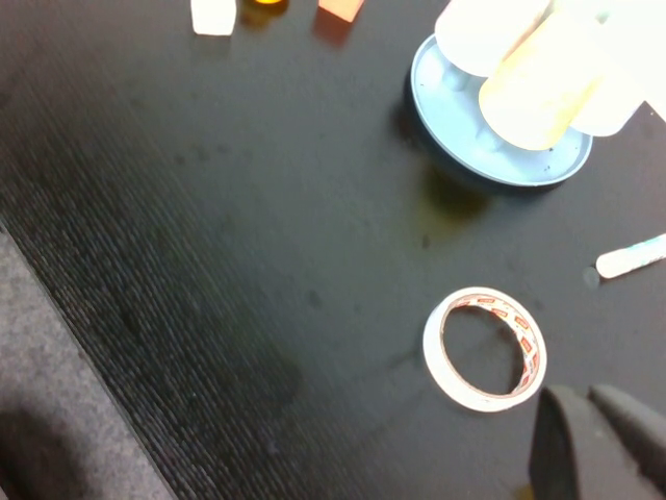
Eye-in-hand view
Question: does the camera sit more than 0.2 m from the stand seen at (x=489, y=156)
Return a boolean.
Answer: True

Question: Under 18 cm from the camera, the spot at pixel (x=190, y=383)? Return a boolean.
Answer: False

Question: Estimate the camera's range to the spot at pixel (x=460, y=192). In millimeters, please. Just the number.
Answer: 538

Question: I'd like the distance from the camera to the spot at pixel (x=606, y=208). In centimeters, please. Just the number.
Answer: 57.8

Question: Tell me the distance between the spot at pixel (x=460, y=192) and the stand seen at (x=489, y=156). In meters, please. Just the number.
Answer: 0.050

